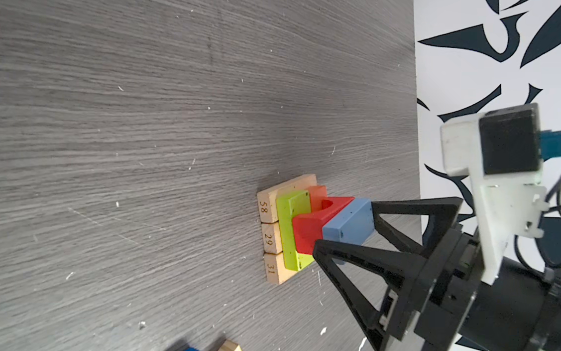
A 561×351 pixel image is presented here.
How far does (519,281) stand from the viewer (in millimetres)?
200

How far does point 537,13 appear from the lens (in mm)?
592

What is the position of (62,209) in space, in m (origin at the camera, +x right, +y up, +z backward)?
(-0.111, -0.016, -0.165)

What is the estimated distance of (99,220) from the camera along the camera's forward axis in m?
0.18

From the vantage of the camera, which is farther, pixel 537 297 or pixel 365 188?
pixel 365 188

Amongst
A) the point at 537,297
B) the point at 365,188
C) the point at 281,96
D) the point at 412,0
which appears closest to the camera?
the point at 537,297

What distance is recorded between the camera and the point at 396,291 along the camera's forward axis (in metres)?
0.20

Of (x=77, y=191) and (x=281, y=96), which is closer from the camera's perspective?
(x=77, y=191)

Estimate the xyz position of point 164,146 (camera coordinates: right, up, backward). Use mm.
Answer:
(-75, 17, -214)

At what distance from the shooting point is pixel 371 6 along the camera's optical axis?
488mm

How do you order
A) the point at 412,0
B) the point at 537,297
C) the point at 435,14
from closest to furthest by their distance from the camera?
the point at 537,297
the point at 412,0
the point at 435,14

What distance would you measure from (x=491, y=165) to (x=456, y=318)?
81 millimetres

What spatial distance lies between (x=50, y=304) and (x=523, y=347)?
0.848ft

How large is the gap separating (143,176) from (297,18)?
0.740 ft

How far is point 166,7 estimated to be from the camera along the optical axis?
0.22 m

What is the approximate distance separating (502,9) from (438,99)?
6.46 inches

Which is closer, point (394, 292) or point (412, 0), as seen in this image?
point (394, 292)

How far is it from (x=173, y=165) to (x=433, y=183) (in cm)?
61.7

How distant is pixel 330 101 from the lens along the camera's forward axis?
387mm

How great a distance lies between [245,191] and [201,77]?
0.288 ft

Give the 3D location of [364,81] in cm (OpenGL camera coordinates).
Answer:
(11.1, 11.6, -46.2)

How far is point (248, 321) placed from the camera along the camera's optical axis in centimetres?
26.9

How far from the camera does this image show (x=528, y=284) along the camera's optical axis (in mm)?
198
